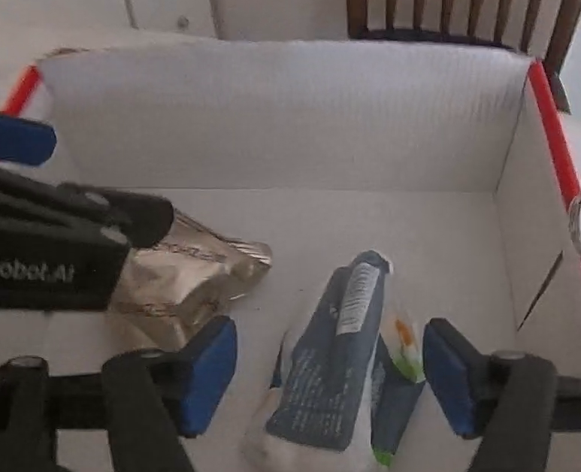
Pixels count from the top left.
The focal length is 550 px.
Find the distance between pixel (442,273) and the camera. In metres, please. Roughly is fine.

0.31

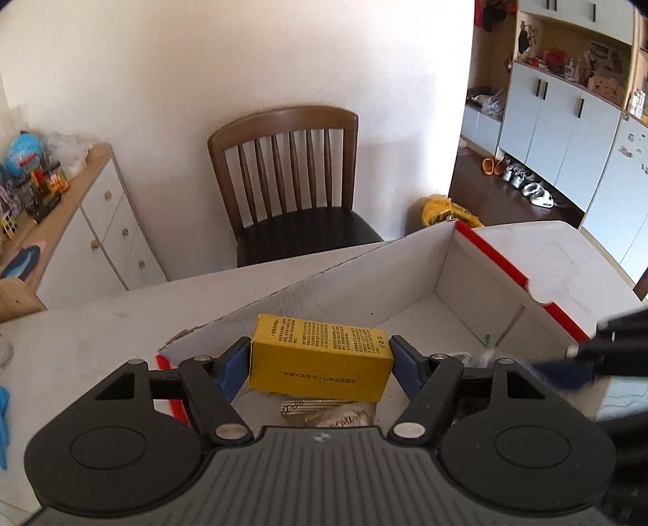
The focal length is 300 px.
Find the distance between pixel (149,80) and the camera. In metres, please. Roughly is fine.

0.64

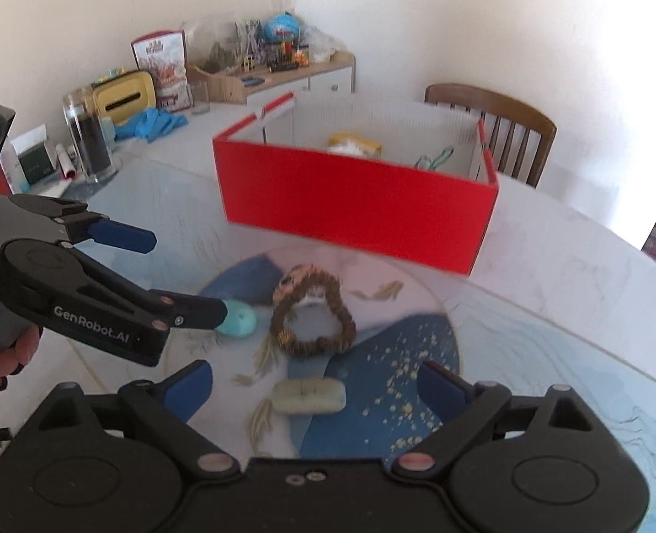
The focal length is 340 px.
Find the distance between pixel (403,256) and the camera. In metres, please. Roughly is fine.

0.34

